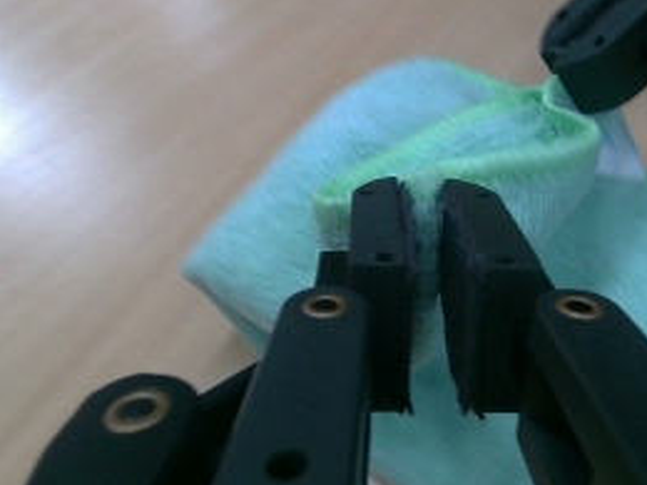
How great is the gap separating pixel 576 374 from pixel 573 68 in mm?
96

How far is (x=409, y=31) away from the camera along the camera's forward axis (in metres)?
0.26

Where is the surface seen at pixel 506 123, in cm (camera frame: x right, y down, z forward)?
(4.5, -2.9, 12.8)

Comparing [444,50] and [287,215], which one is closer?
[287,215]

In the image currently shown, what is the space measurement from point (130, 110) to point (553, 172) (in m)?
0.21

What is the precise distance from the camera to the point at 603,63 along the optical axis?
0.13m

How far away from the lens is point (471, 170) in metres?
0.11

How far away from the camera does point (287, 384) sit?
0.06 meters

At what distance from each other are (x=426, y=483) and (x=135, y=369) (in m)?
0.10

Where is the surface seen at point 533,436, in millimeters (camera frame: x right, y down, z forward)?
(29, 27, 73)

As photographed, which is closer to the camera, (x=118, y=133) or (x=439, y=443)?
(x=439, y=443)

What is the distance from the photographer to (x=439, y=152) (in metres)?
0.12

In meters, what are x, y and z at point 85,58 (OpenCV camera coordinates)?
(-0.124, -0.097, 0.298)

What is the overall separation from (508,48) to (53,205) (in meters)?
0.20

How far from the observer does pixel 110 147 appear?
0.25 metres

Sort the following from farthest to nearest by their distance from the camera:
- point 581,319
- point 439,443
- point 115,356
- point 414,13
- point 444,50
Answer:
point 414,13, point 444,50, point 115,356, point 439,443, point 581,319

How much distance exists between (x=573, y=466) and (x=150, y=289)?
0.517 feet

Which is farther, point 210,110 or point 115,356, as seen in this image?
point 210,110

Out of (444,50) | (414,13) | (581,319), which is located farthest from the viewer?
(414,13)

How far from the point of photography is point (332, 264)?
0.317 ft

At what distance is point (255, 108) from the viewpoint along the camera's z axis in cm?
24.2

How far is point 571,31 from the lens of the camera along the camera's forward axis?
0.449 feet

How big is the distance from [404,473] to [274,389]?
0.08 m
